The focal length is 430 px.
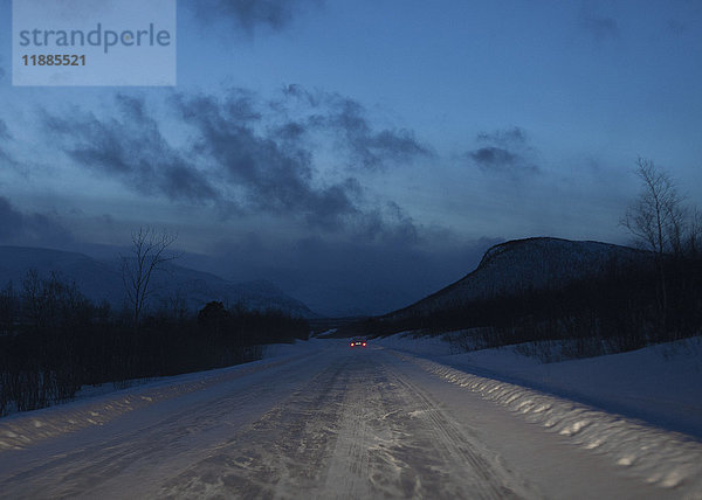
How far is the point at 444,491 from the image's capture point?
3693 mm

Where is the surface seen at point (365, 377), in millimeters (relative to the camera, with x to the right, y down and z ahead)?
(456, 3993, 13508)

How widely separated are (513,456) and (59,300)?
16820mm

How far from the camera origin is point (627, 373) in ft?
39.2

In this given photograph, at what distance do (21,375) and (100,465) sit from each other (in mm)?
8799

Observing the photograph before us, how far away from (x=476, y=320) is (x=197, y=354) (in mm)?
24910

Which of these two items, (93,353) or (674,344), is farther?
(93,353)

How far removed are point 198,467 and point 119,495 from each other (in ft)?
2.64

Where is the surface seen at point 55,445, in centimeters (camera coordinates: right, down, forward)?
(-394, 262, 579)

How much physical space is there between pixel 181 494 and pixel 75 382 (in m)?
12.8

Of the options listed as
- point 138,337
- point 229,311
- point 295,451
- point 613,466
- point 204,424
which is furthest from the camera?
point 229,311

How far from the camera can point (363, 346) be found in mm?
54312

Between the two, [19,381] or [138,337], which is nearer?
[19,381]

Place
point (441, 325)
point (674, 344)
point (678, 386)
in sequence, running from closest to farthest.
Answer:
1. point (678, 386)
2. point (674, 344)
3. point (441, 325)

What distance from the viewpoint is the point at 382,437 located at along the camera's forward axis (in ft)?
18.6

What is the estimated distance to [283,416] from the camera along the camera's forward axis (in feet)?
23.1

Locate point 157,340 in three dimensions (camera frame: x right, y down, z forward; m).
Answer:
(-9.70, 4.54, 21.72)

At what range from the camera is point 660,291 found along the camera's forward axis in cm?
1692

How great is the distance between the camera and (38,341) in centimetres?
1434

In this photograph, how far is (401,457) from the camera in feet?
15.6

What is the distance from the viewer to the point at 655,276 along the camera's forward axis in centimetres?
1738

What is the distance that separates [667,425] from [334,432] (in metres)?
4.65
